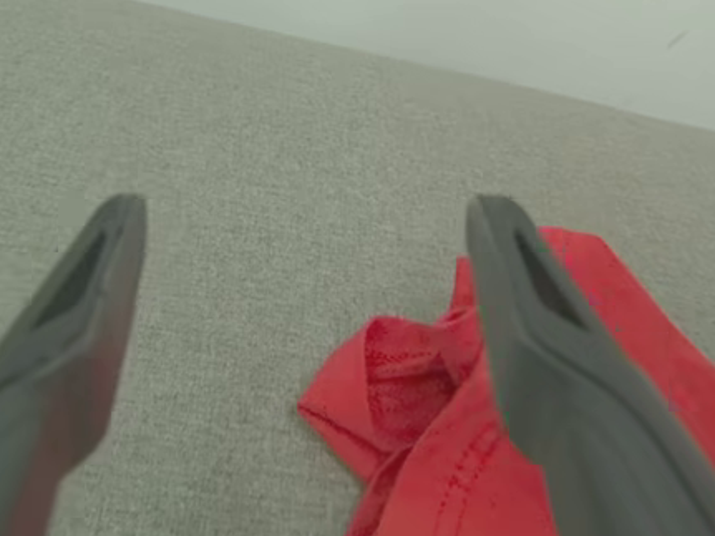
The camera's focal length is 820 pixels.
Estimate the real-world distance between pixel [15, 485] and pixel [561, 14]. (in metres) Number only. 0.601
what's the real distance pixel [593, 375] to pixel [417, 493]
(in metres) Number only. 0.124
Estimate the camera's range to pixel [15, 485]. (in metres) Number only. 0.070
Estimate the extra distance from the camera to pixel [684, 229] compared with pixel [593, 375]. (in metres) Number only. 0.285
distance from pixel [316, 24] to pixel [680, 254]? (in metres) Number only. 0.347
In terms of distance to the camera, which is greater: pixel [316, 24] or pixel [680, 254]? pixel [316, 24]
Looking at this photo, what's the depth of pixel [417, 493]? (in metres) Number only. 0.195
